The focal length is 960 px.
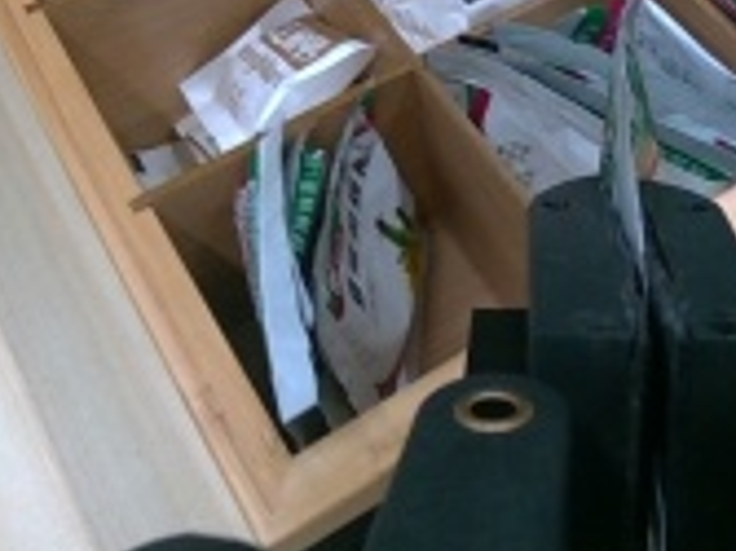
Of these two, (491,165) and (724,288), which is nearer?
(724,288)

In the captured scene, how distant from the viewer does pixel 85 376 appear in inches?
11.08

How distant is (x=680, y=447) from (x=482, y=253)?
6.77 inches

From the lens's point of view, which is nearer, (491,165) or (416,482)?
(416,482)

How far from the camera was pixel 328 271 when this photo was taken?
0.196m

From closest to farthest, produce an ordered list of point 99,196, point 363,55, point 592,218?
point 592,218, point 99,196, point 363,55

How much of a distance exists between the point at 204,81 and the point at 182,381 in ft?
0.392

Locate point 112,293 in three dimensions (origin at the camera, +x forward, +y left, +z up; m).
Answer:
(0.293, 0.072, -0.004)

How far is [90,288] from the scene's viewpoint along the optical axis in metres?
0.295

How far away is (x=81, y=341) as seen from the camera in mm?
287

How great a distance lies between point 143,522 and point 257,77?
0.384 ft

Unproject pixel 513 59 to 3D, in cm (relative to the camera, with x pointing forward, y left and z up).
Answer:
(21.4, -3.3, 4.9)

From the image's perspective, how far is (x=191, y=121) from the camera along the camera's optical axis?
0.959 ft

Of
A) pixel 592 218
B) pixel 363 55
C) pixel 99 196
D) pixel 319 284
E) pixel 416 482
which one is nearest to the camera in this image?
pixel 416 482

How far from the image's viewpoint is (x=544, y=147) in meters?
0.224

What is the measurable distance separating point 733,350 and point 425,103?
0.540ft

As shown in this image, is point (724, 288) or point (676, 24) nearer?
point (724, 288)

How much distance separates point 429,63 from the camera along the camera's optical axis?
225mm

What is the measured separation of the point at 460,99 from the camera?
232 mm

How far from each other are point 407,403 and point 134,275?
6.4cm

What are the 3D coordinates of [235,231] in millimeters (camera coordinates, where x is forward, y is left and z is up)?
(237, 30, 11)

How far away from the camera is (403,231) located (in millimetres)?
242

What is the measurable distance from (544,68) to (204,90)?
115 millimetres
